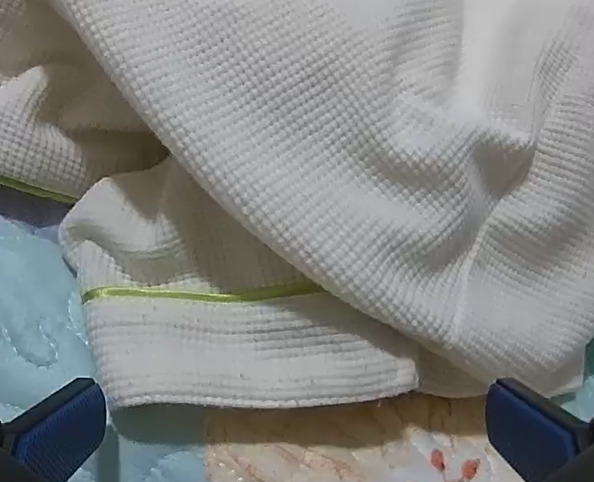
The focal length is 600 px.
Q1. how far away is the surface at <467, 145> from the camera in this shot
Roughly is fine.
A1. Approximately 168 mm.

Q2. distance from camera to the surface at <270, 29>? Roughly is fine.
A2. 162 mm from the camera.

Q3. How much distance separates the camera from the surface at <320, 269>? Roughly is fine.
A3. Roughly 154 mm from the viewpoint.

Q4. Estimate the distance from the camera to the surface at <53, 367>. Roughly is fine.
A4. Close to 170 mm.

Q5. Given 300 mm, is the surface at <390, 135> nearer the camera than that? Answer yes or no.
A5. yes

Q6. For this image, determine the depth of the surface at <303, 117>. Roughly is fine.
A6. It's roughly 158 mm from the lens.

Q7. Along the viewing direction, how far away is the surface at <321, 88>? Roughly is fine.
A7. Roughly 160 mm.

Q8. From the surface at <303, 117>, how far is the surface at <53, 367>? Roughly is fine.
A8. Somewhere around 106 mm.

